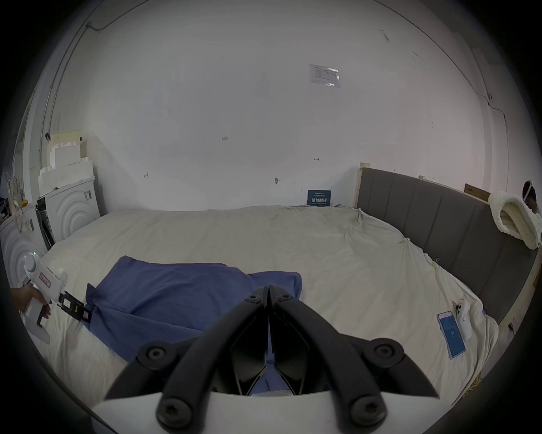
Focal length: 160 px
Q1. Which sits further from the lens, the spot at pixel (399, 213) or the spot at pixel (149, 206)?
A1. the spot at pixel (149, 206)

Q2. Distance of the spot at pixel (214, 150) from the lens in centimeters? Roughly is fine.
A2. 95cm

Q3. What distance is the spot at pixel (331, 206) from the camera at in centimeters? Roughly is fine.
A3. 113cm

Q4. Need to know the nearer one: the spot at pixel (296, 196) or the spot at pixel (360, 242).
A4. the spot at pixel (360, 242)

